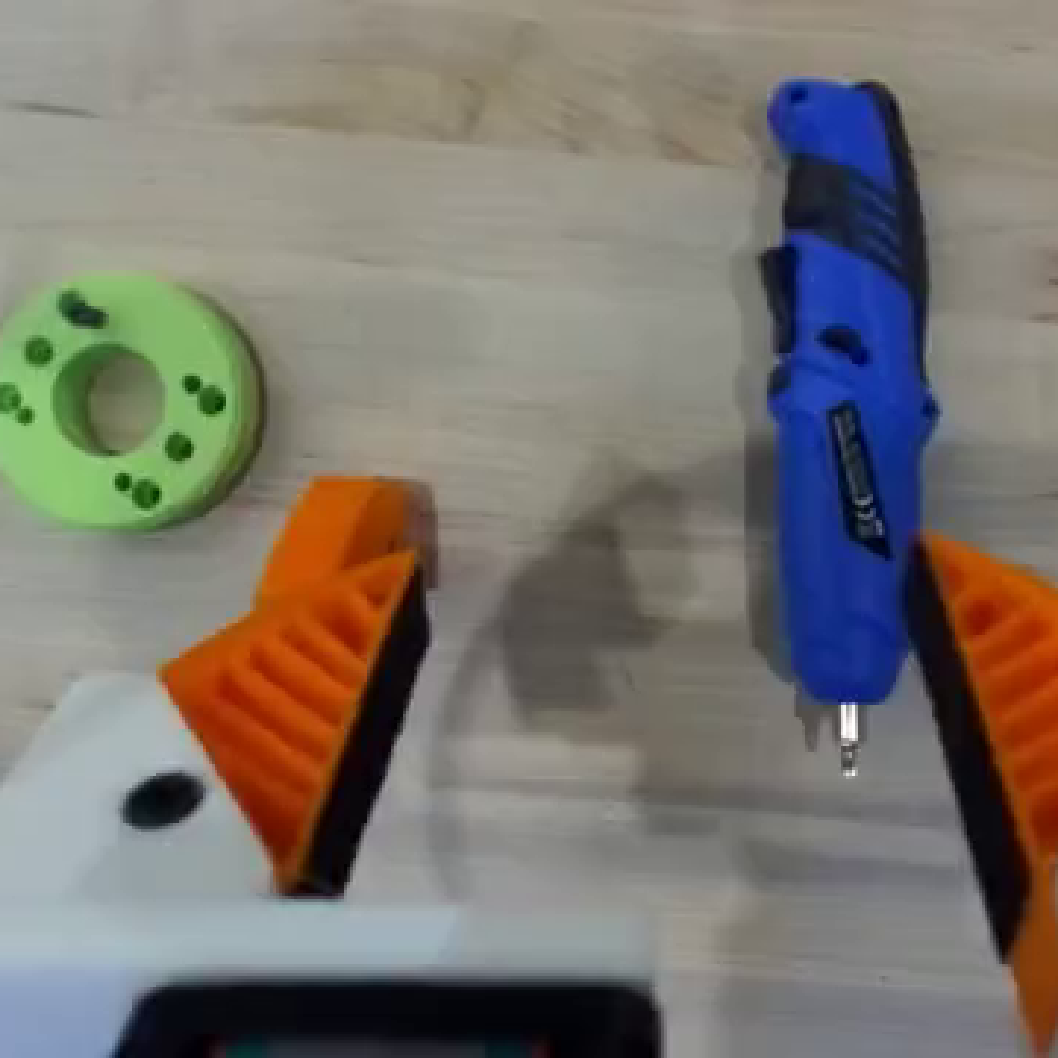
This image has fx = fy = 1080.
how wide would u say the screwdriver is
About 54mm across.
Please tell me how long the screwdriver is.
Looks like 200mm.
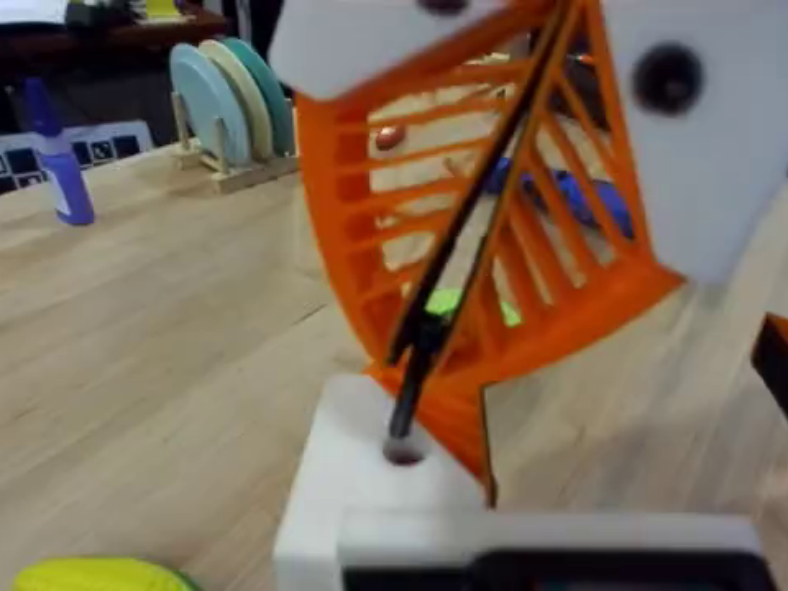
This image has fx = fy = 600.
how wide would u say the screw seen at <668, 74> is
About 12mm across.
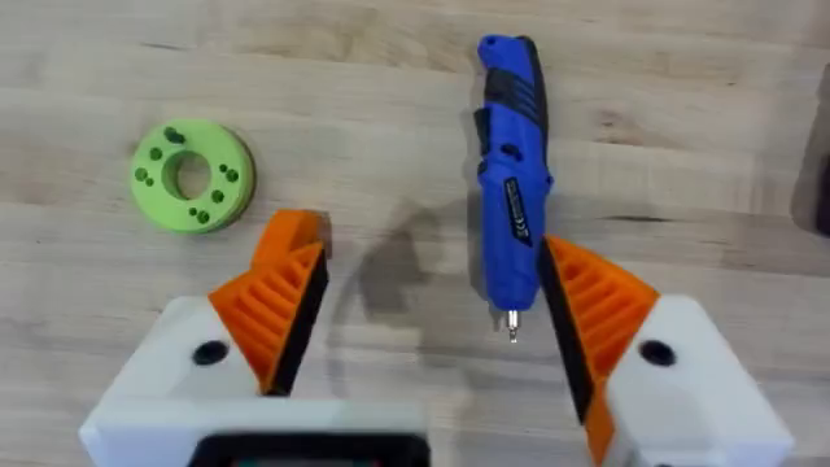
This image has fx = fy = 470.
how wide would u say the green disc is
About 92mm across.
